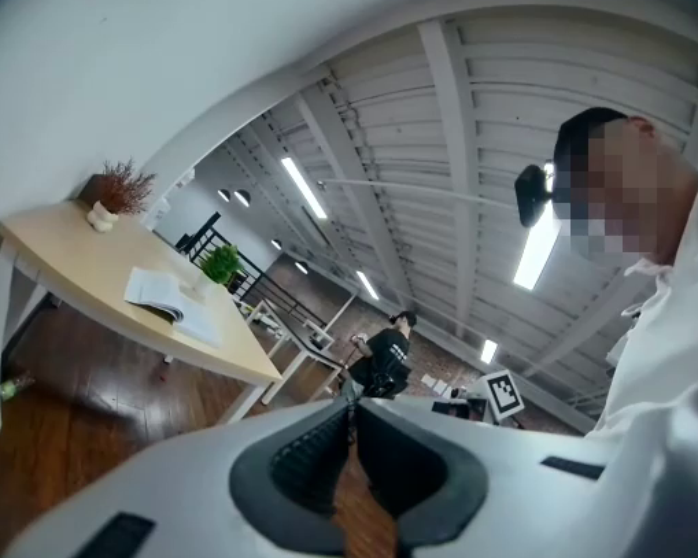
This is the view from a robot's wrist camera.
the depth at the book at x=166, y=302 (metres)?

0.476 m

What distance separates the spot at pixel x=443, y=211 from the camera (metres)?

2.402 m

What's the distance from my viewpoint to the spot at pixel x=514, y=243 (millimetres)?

1931 mm

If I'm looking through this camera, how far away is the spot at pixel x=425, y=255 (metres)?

3.343 m

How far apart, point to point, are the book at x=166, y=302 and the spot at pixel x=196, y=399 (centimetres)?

120.2 cm

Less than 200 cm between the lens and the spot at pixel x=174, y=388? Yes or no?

yes

